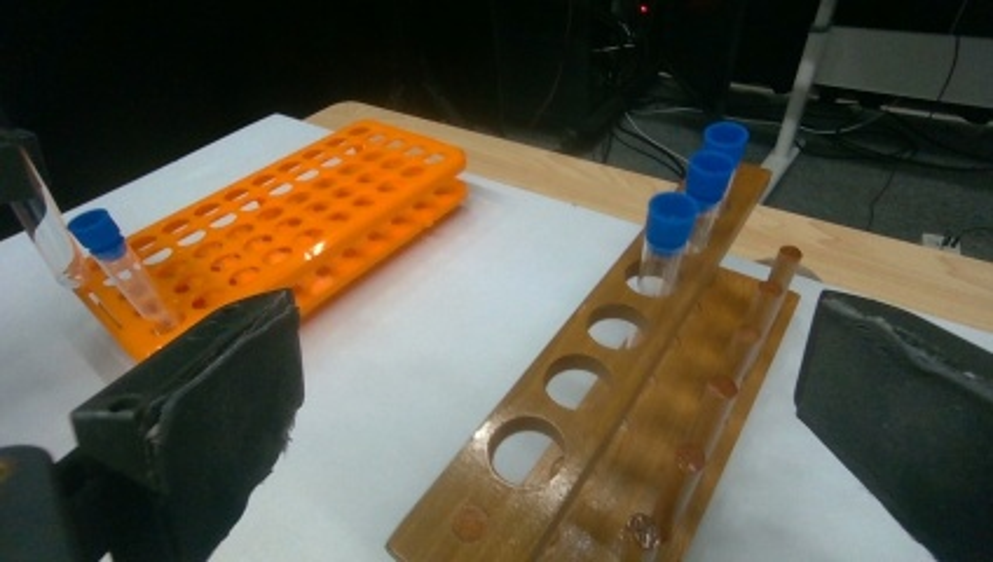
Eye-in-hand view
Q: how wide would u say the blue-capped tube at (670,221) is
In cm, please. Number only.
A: 1.3
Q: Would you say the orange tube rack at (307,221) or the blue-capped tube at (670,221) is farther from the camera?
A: orange tube rack
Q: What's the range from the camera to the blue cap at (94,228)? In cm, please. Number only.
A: 21.8
